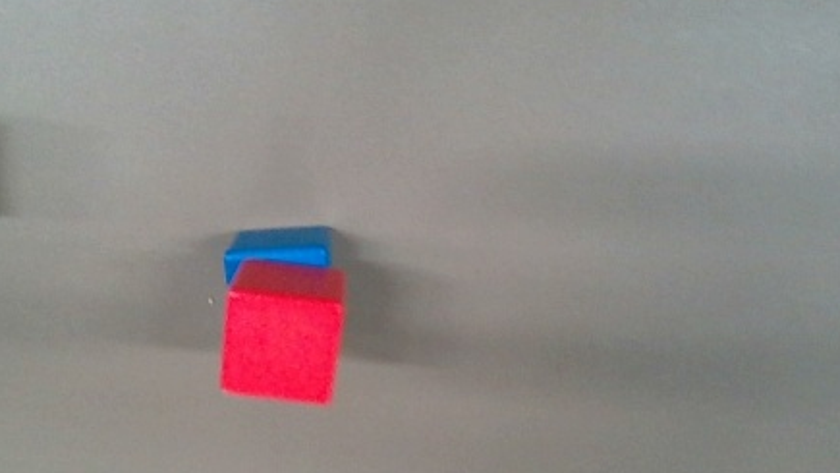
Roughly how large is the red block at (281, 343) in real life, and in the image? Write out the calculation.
True size ≈ 6.1 cm
Endpoints: (275, 396), (291, 266)
Apparent size = √((291 - 275)² + (396 - 266)²) = 131 px
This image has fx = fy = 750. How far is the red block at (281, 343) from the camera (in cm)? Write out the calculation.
Distance = focal length × true size / apparent size = 750 × 6.1 / 131 = 34.9 cm
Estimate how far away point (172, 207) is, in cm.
40.3
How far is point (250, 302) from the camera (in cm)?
31.9
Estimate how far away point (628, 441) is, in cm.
43.4
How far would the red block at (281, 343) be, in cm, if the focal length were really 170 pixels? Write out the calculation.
Distance = focal length × true size / apparent size = 170 × 6.1 / 131 = 7.9 cm
